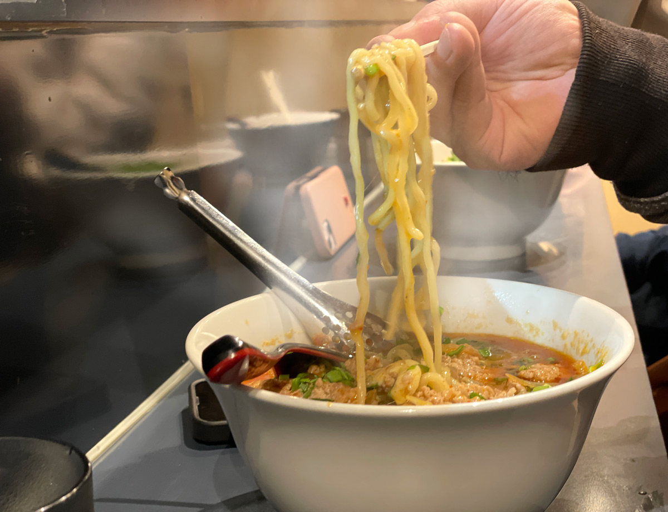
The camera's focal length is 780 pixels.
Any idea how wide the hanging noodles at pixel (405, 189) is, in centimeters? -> approximately 4.1 centimeters
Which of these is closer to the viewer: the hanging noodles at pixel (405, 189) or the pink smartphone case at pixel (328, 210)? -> the hanging noodles
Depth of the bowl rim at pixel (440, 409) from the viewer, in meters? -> approximately 0.334 meters
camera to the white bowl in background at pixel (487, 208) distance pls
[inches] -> approximately 27.5 inches
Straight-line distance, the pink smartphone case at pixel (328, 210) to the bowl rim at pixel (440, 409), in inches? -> approximately 15.9 inches
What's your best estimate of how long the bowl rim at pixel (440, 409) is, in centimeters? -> approximately 17.9 centimeters
